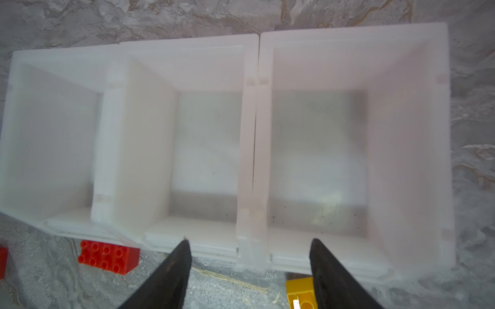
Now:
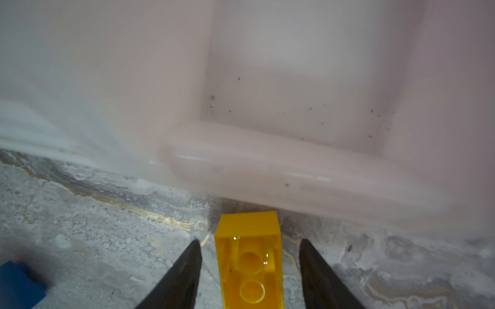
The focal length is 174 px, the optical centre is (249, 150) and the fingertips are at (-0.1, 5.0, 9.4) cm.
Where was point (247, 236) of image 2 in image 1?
[303, 293]
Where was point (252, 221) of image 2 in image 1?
[303, 284]
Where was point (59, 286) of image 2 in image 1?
out of view
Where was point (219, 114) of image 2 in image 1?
[278, 224]
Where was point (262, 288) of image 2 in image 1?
out of view
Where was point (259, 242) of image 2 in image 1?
[310, 296]
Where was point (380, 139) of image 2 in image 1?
[364, 229]
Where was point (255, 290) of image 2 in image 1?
out of view
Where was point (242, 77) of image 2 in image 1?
[286, 205]
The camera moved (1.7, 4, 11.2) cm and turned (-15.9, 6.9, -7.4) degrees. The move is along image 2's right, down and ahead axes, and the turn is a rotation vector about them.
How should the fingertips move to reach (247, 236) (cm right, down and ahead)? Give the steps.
Same point in image 1: (303, 293)
Lens distortion: small, but non-square pixels can throw off triangulation
Estimated depth ≈ 8.4 cm
Right of the camera ≈ -0.1 cm
Down from the camera ≈ 3.9 cm
From the fingertips = (right, down, depth) - fingertips = (-0.1, 3.9, 8.4) - (-0.1, 5.0, 9.4) = (0.0, -1.1, -1.0) cm
Between the fingers? maybe
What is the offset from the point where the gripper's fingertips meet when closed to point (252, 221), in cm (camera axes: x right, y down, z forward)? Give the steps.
Same point in image 1: (303, 284)
Lens distortion: small, but non-square pixels can throw off triangulation
Estimated depth ≈ 9.3 cm
Right of the camera ≈ 0.2 cm
Down from the camera ≈ 3.5 cm
From the fingertips = (right, down, depth) - fingertips = (0.2, 3.5, 9.3) - (-0.1, 5.0, 9.4) = (0.3, -1.5, -0.1) cm
Between the fingers? maybe
